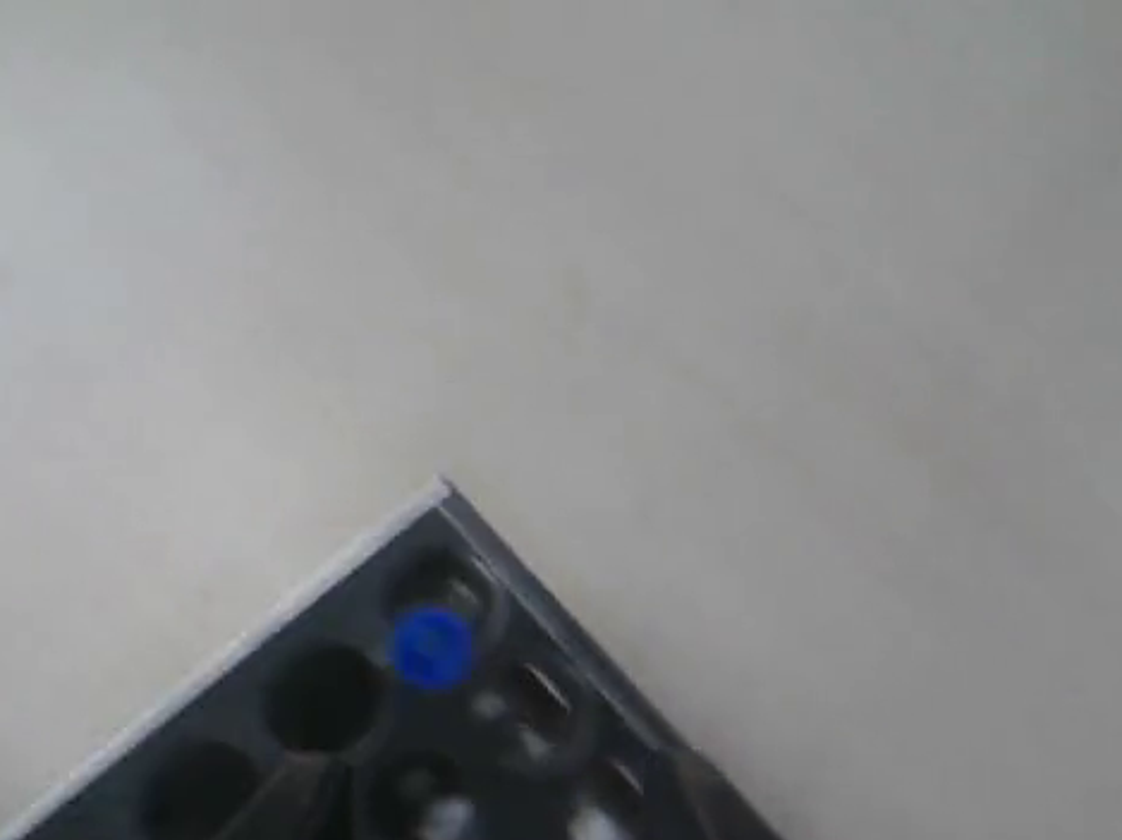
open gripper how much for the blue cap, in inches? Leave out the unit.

0.5

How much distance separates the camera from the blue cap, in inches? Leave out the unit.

6.6

